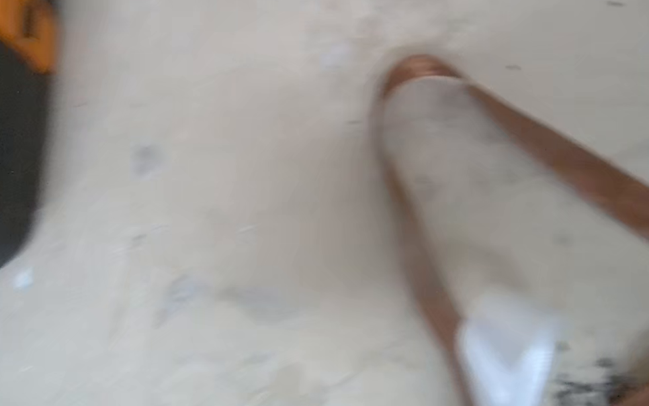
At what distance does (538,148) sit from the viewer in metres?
0.211

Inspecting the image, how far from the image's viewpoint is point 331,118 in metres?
0.224

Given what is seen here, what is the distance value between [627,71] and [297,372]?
0.638 feet

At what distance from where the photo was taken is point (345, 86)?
228 millimetres

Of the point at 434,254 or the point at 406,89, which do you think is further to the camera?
the point at 406,89

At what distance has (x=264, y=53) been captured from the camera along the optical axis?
23.8cm

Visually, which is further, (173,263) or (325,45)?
(325,45)

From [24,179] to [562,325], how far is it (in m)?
0.254

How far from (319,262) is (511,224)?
0.277 feet

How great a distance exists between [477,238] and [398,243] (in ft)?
0.110

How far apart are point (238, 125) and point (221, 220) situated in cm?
4.8

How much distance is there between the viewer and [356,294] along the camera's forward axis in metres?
0.200

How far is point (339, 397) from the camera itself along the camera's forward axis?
0.188 metres

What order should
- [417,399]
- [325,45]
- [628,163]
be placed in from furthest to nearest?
[325,45], [628,163], [417,399]

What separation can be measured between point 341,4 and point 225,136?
90mm

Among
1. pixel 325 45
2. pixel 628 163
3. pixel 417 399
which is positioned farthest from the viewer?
pixel 325 45

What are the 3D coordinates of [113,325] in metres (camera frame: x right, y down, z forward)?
(-0.102, 0.055, 0.203)

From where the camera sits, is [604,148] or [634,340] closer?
[634,340]

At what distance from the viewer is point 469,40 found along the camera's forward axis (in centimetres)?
23.0

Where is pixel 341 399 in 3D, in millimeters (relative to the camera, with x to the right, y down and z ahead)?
(6, 77, 188)

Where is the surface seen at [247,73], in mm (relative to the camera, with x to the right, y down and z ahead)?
(-42, -64, 235)

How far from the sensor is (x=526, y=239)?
20.1 cm

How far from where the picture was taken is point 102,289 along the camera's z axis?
209 millimetres
